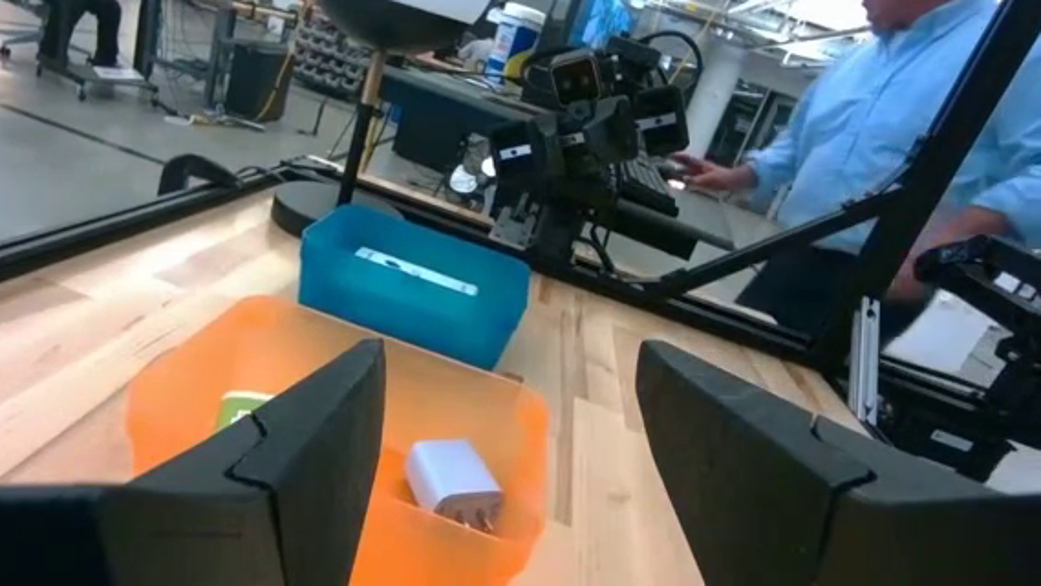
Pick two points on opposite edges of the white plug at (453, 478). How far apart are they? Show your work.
Actual size: about 5.0 cm
Endpoints: (408, 462), (501, 495)
Size in the image = sqrt((501 - 408)^2 + (495 - 462)^2) = 99 px
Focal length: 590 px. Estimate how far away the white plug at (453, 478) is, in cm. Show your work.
Depth = focal length * actual size / size in the image = 590 * 5.0 / 99 = 29.8 cm
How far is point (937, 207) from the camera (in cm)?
70.0
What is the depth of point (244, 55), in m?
3.444
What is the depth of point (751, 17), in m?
3.326
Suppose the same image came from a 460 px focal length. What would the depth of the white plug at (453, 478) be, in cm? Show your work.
Depth = focal length * actual size / size in the image = 460 * 5.0 / 99 = 23.2 cm
